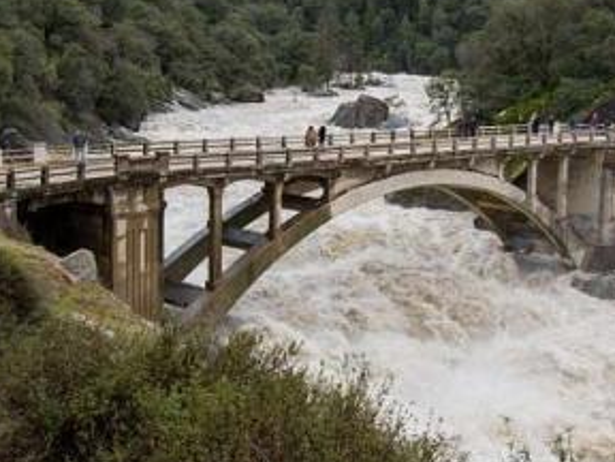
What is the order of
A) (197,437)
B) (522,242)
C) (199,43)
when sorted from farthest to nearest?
(199,43)
(522,242)
(197,437)

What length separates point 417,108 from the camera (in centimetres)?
6525

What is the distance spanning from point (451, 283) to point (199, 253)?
30.7 feet

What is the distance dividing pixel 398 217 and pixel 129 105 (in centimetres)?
2247

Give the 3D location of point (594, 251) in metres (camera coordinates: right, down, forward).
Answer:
(11.05, 0.76, 30.31)

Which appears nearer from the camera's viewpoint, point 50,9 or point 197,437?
point 197,437

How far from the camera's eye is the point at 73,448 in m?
6.12

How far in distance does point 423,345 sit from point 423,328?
83 cm

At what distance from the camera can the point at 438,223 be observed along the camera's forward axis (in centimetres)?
3294

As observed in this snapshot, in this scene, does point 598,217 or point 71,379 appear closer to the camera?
point 71,379

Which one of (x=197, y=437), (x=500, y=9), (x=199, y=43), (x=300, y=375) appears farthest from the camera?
(x=199, y=43)

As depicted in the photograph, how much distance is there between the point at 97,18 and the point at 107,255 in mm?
43640

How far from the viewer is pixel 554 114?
136 ft

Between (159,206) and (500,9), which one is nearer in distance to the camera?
(159,206)

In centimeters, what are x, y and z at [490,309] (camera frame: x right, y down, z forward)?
(543, 227, 2376)

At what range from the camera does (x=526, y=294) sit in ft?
87.9

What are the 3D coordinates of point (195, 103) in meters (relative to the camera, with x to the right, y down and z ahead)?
(-8.61, -10.06, 63.88)

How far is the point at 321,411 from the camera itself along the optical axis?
5.20 meters

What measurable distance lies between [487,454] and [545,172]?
17472 millimetres

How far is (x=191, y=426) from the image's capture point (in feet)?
15.7

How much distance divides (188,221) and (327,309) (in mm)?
7445

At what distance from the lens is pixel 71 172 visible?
15757 millimetres

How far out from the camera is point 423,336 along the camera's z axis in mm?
21720
